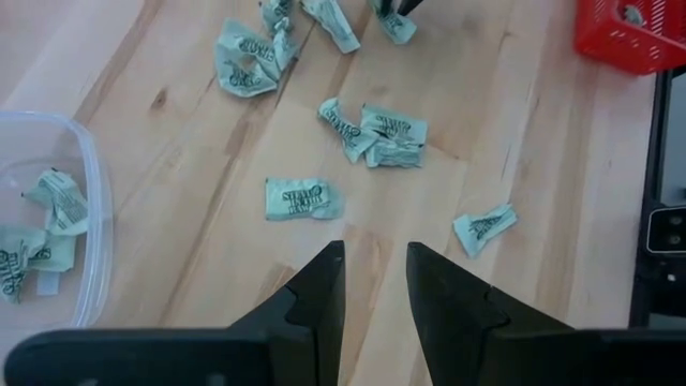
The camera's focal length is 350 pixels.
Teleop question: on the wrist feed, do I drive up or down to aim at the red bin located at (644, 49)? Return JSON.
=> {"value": "up"}
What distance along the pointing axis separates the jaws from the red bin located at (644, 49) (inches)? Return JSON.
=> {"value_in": 10.6}
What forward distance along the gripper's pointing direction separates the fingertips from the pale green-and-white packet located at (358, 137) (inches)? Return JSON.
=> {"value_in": 7.4}
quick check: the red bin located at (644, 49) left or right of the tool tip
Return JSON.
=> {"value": "right"}
